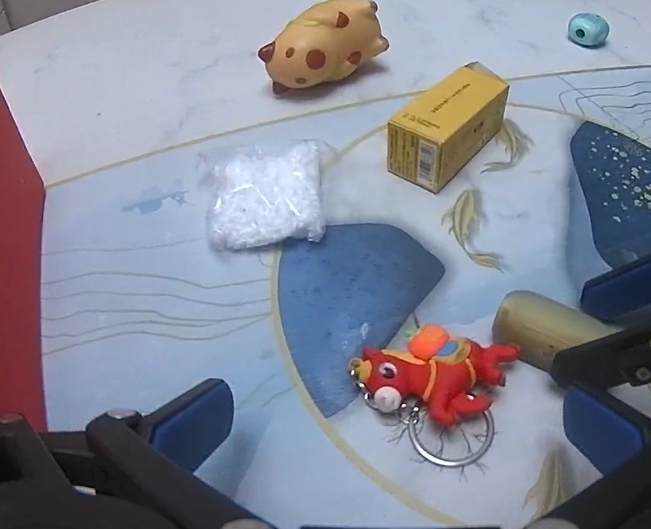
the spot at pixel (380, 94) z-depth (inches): 11.7
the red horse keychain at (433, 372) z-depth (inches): 6.5
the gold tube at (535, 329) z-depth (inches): 6.6
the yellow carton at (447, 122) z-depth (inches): 8.8
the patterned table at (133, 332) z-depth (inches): 8.0
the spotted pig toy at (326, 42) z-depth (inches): 10.8
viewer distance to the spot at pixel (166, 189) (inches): 10.1
